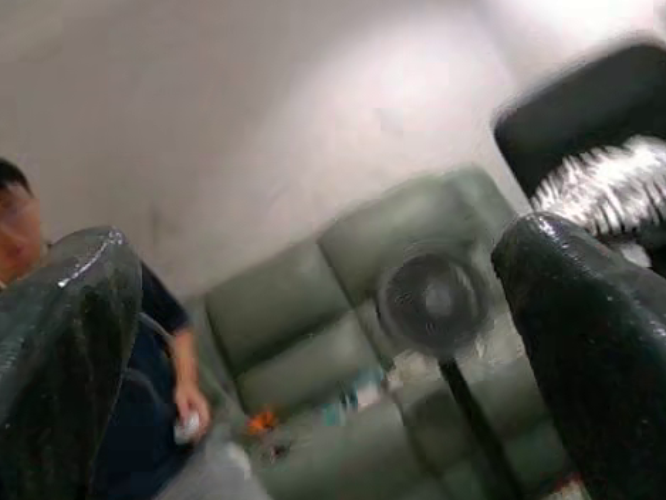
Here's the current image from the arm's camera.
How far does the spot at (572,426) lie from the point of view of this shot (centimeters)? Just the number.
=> 8.5
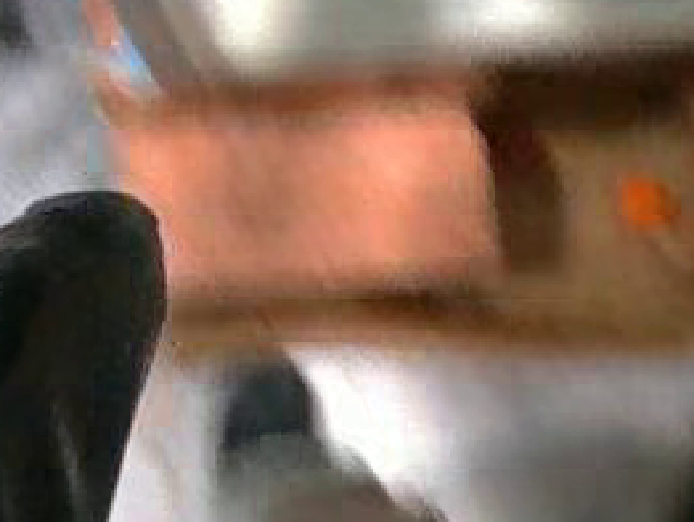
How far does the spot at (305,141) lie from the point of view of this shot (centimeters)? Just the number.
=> 57.7
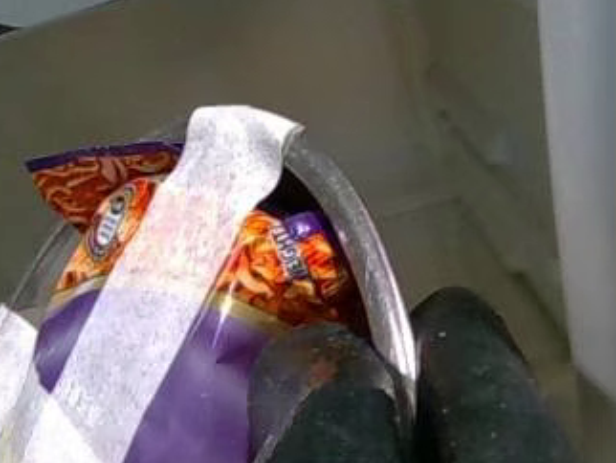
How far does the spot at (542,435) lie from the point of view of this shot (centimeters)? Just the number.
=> 6.3
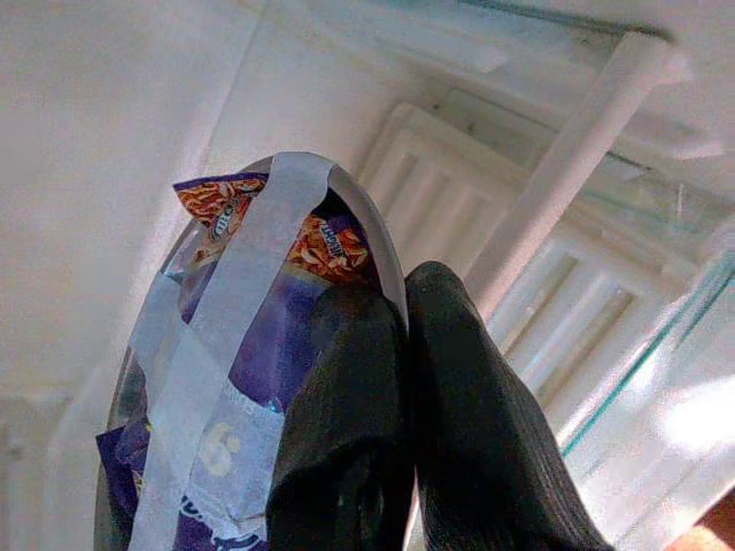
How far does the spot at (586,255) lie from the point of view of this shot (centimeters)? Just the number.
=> 23.3
